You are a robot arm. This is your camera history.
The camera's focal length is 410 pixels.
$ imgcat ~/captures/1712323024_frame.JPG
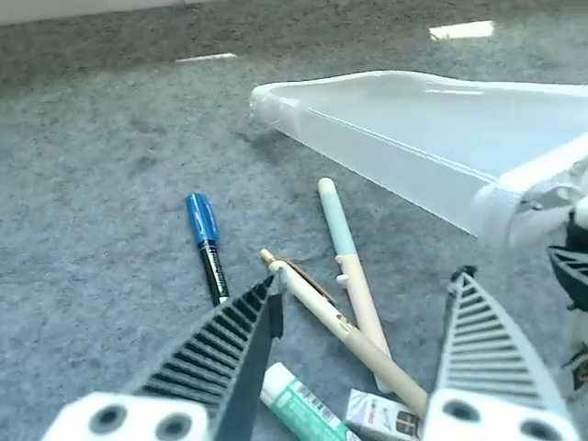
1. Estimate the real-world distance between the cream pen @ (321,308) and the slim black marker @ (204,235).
90 mm
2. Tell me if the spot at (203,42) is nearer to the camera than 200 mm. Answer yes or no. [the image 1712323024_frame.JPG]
no
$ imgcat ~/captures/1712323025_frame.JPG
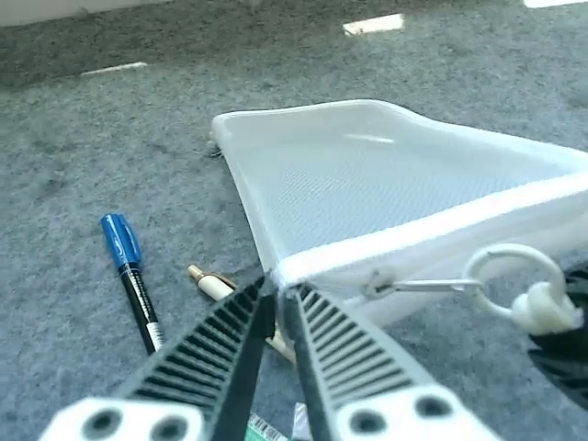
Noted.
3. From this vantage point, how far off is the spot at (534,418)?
264 mm
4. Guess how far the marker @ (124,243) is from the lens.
331 mm
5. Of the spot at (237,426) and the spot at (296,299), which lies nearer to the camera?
the spot at (237,426)
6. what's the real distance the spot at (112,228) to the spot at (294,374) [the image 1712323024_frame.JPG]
155 mm
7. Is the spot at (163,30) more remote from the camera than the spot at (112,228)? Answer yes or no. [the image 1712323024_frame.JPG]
yes
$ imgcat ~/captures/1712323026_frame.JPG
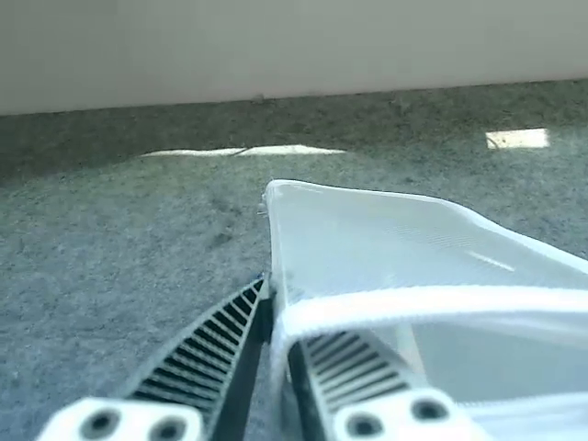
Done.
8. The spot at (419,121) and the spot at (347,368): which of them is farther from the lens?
the spot at (419,121)
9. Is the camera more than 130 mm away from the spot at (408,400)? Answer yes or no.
no
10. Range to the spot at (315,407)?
84 mm
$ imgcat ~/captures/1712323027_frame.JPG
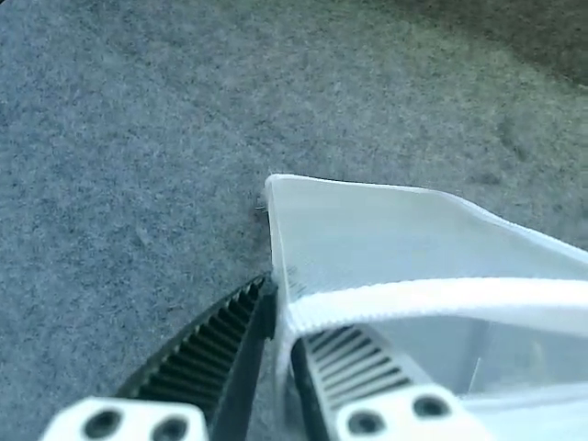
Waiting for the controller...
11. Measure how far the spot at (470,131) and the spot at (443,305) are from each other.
266 mm
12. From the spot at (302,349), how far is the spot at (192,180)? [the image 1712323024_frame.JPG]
145 mm
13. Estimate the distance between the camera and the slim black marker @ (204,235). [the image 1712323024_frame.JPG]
268 mm
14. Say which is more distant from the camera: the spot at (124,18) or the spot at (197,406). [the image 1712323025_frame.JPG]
the spot at (124,18)
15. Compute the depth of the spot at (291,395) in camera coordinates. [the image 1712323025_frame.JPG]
268 mm
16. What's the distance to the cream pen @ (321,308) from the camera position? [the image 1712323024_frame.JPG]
238 mm
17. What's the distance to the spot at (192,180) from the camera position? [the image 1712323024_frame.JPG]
300 mm
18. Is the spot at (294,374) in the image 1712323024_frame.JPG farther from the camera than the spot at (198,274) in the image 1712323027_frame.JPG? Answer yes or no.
no
